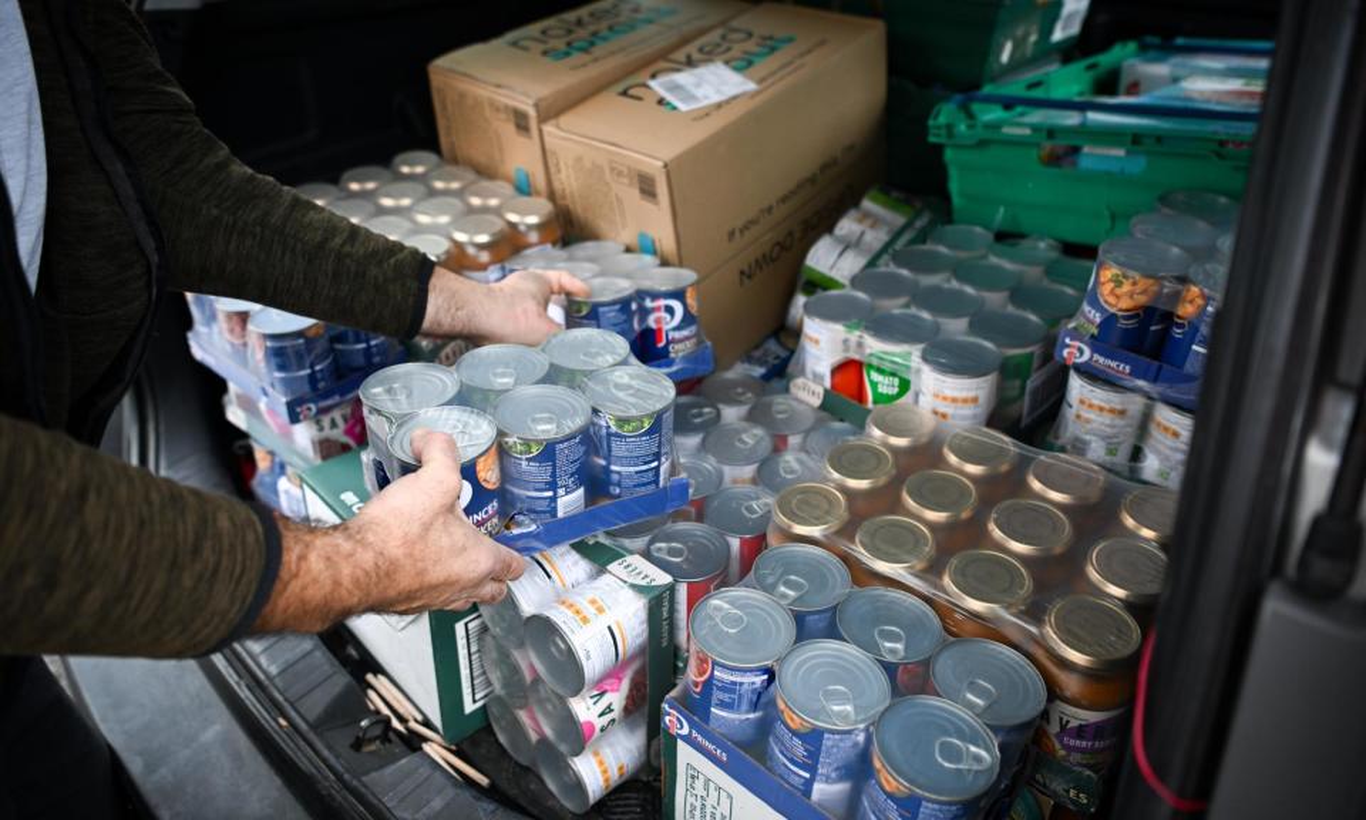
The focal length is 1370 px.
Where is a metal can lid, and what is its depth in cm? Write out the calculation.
Pixel: (936, 749)
Edges: (878, 722), (995, 778)
Span in pixels = sqrt((995 - 878)^2 + (778 - 722)^2) = 130 px
Actual span ≈ 7.3 cm
Depth = focal length * actual span / span in pixels = 1370 * 7.3 / 130 = 76.9 cm
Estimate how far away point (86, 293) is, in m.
0.827
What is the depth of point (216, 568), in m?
0.663
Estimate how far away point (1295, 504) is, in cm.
56.4
